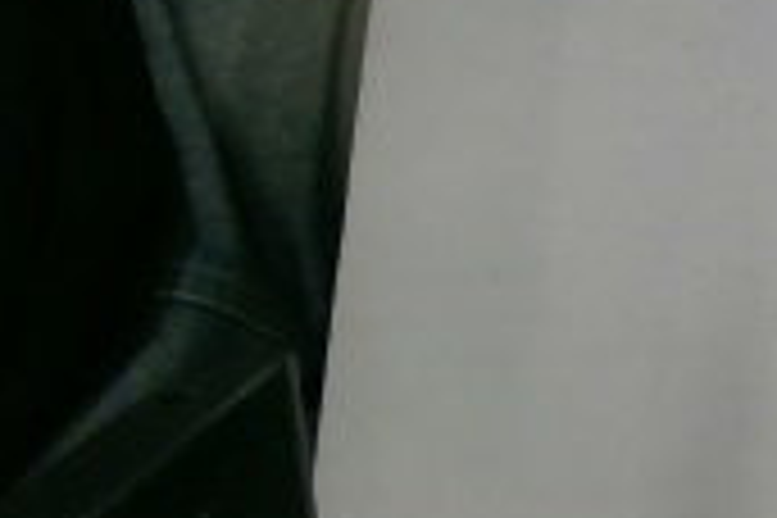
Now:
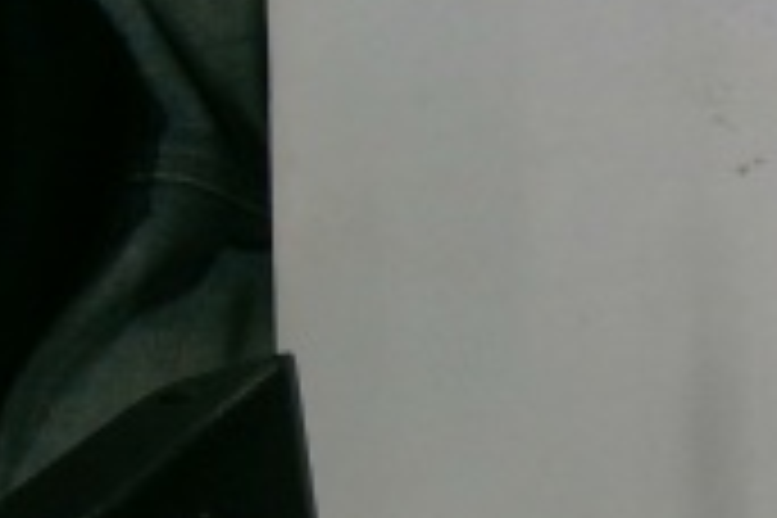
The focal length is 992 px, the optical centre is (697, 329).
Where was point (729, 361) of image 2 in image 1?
out of view
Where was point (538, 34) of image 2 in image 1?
[616, 225]
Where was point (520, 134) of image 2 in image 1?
[585, 326]
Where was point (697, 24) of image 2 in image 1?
out of view
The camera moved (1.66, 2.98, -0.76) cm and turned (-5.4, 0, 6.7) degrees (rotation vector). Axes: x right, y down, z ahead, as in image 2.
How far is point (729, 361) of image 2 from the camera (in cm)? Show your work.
Same point in image 1: out of view, so can't triangulate
Depth ≈ 24.6 cm
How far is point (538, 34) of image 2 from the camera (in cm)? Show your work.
Same point in image 1: (616, 225)
Lens distortion: small
Corrected for the turn = (616, 225) rotated by (5.4, 0, -6.7) degrees = (598, 140)
Disparity in y = 140 - 34 = 106 px
Pixels from centre = 140 - 329 = -189 px
Depth = (focal length · move down - pixels from centre · move ahead) / disparity = (992 · 2.98 - (-189) · (-0.76)) / 106 = (2956.16 - 143.64) / 106 = 2812.52 / 106 = 26.5 cm
